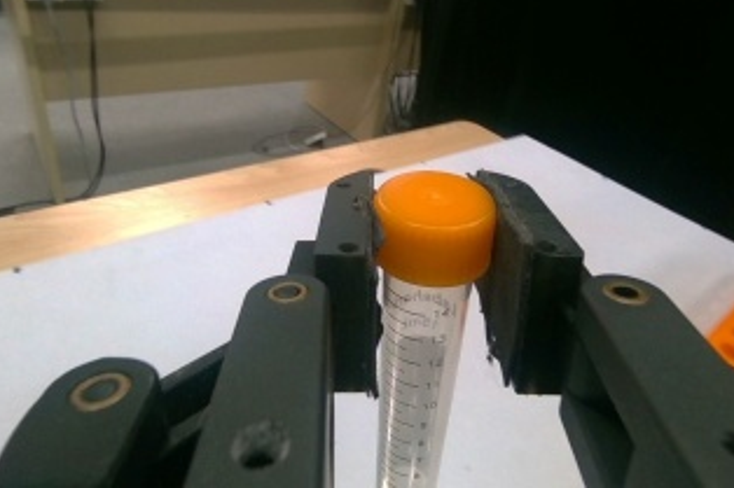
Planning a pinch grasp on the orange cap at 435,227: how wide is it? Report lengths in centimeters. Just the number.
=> 1.8
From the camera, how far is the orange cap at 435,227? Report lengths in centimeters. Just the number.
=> 7.8
